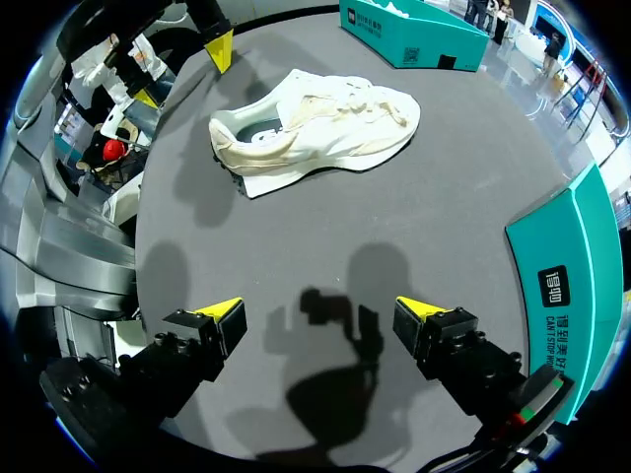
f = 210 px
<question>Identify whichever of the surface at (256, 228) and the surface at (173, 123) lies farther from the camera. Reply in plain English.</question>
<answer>The surface at (173, 123) sits farther back.</answer>
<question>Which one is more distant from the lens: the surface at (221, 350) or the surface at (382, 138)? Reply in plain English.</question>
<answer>I think the surface at (382, 138).</answer>
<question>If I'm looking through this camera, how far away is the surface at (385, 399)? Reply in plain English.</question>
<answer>It's about 17.9 centimeters away.</answer>
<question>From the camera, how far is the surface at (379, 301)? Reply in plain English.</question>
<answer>It's about 22.1 centimeters away.</answer>
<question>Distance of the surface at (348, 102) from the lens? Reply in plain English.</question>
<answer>Looks like 20.0 centimeters.</answer>
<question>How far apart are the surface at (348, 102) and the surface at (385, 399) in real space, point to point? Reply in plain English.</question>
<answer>It comes to 35.1 centimeters.</answer>
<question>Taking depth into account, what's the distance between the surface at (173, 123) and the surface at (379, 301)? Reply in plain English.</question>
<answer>They're about 57.4 centimeters apart.</answer>
